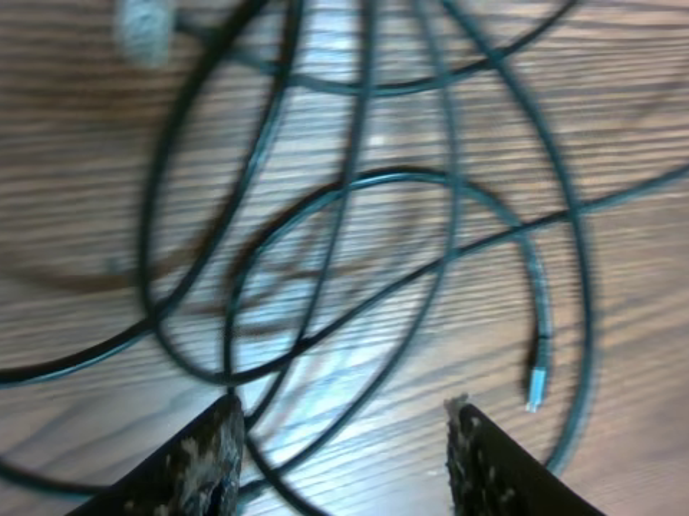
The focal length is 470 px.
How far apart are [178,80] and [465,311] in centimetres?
13.0

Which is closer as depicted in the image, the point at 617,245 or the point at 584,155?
the point at 584,155

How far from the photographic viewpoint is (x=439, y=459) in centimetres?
21.9

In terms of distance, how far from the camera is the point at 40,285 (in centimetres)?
14.3

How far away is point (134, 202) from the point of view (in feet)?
0.455

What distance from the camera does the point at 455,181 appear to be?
160mm

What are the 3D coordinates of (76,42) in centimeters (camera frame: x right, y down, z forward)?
(-6.8, -5.5, 11.9)

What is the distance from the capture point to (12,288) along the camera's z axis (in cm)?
14.1

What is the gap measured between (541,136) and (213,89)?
10.9 centimetres

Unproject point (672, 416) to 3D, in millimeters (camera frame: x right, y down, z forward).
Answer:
(180, 87, 249)

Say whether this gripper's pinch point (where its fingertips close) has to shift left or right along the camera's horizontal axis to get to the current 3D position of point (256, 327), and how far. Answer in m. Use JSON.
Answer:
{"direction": "left", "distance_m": 0.032}

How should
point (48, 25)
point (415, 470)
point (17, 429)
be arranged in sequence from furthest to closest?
point (415, 470) → point (17, 429) → point (48, 25)

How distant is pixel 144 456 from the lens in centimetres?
17.9

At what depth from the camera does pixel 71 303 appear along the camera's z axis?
0.147m

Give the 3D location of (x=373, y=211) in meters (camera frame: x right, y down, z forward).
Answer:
(0.010, -0.016, 0.157)

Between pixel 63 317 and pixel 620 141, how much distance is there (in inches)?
7.92

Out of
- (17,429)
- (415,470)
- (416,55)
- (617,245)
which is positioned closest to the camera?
(416,55)

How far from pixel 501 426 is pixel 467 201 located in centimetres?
11.9

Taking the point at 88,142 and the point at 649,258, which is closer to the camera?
the point at 88,142

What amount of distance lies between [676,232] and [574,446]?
12.1 cm

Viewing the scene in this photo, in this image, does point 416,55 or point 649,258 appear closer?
point 416,55

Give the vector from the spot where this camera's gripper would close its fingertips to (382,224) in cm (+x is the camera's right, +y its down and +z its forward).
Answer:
(1.2, -4.6, 6.5)

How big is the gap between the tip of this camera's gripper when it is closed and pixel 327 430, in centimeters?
10.7

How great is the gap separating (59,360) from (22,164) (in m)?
0.065

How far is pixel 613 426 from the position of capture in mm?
241

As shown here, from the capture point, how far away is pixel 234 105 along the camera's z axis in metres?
0.134

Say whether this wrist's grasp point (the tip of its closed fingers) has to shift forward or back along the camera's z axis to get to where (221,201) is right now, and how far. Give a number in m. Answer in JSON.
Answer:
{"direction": "forward", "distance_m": 0.049}
